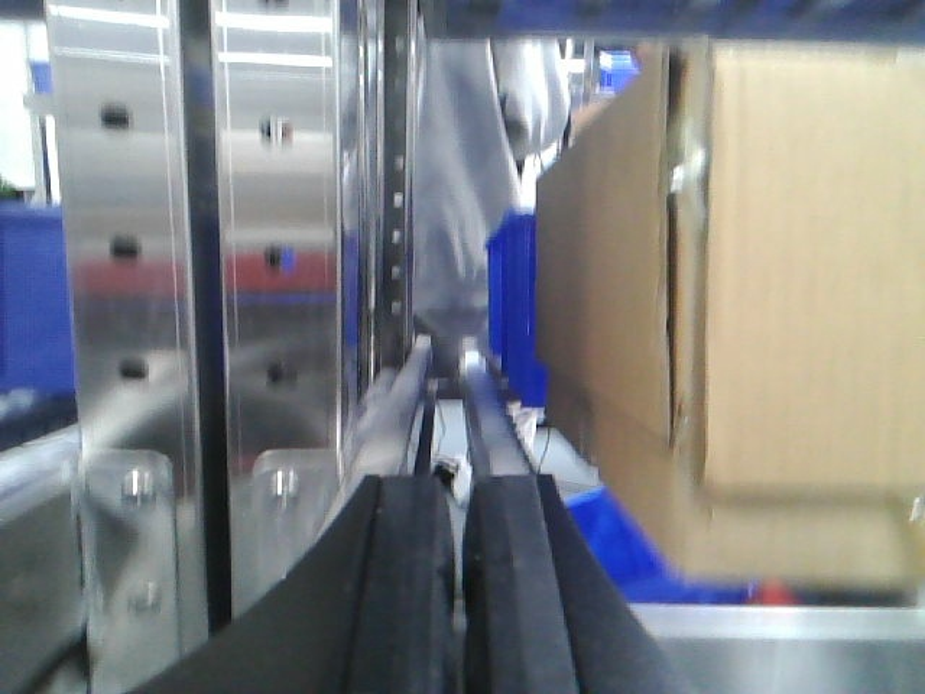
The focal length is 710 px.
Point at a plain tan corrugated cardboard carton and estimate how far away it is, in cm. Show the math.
Location: (730, 304)
Endpoints: (731, 44), (731, 576)
Size in pixels = 576 - 44 = 532 px
Real size: about 19.0 cm
Depth = focal length * real size / size in pixels = 710 * 19.0 / 532 = 25.4 cm
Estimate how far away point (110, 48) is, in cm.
26.1
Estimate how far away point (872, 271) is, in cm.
24.8
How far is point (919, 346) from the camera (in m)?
0.251
